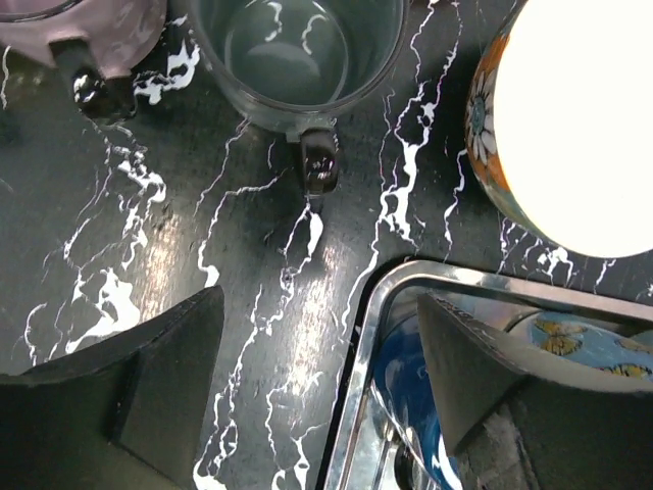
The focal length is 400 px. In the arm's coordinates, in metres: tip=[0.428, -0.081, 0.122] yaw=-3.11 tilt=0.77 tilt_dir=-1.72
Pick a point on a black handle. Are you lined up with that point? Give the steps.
Black handle: at (107, 101)
Going straight down, the gripper lands at: (294, 259)
Error right in the picture ≈ -0.085 m
Error up in the picture ≈ 0.076 m
Picture right, in the arm's axes = (cos(yaw), sin(yaw)) = (cos(-3.11), sin(-3.11)) = (-1.000, -0.032)
Picture up, in the arm's axes = (-sin(yaw), cos(yaw)) = (0.032, -1.000)
Move = error right · picture right + error up · picture up = -0.085 · (-1.000, -0.032) + 0.076 · (0.032, -1.000) = (0.087, -0.073) m
Target = tip + move = (0.428, -0.081) + (0.087, -0.073) = (0.515, -0.154) m
Length of the move = √(0.087² + (-0.073)²) = 0.114 m
Lined up (within 0.02 m)? 0.114 ≥ 0.02, so no
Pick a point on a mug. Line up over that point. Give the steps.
Mug: at (293, 63)
Going straight down, the gripper lands at: (294, 259)
Error right in the picture ≈ -0.001 m
Error up in the picture ≈ 0.120 m
Picture right, in the arm's axes = (cos(yaw), sin(yaw)) = (cos(-3.11), sin(-3.11)) = (-1.000, -0.032)
Picture up, in the arm's axes = (-sin(yaw), cos(yaw)) = (0.032, -1.000)
Move = error right · picture right + error up · picture up = -0.001 · (-1.000, -0.032) + 0.120 · (0.032, -1.000) = (0.005, -0.120) m
Target = tip + move = (0.428, -0.081) + (0.005, -0.120) = (0.433, -0.201) m
Length of the move = √(0.005² + (-0.120)²) = 0.120 m
Lined up already (within 0.02 m)? 0.120 ≥ 0.02, so no
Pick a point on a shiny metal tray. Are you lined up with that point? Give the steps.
Shiny metal tray: at (368, 453)
Going straight down, the gripper lands at: (294, 259)
Error right in the picture ≈ 0.056 m
Error up in the picture ≈ -0.142 m
Picture right, in the arm's axes = (cos(yaw), sin(yaw)) = (cos(-3.11), sin(-3.11)) = (-1.000, -0.032)
Picture up, in the arm's axes = (-sin(yaw), cos(yaw)) = (0.032, -1.000)
Move = error right · picture right + error up · picture up = 0.056 · (-1.000, -0.032) + (-0.142) · (0.032, -1.000) = (-0.061, 0.140) m
Target = tip + move = (0.428, -0.081) + (-0.061, 0.140) = (0.367, 0.059) m
Length of the move = √((-0.061)² + 0.140²) = 0.153 m
Lined up (within 0.02 m)? 0.153 ≥ 0.02, so no
